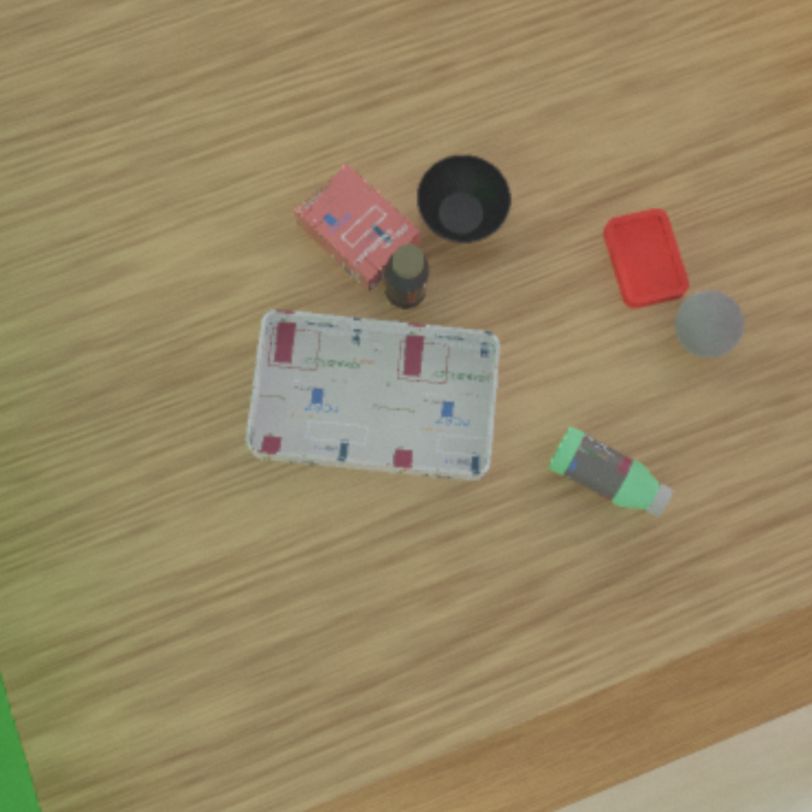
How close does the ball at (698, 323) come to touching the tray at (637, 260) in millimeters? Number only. 12
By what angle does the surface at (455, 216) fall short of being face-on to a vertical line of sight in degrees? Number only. 1
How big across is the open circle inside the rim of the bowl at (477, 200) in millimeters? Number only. 93
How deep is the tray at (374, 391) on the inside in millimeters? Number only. 28
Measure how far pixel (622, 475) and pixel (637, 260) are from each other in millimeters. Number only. 237
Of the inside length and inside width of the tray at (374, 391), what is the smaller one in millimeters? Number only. 139
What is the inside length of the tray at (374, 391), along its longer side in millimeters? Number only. 230
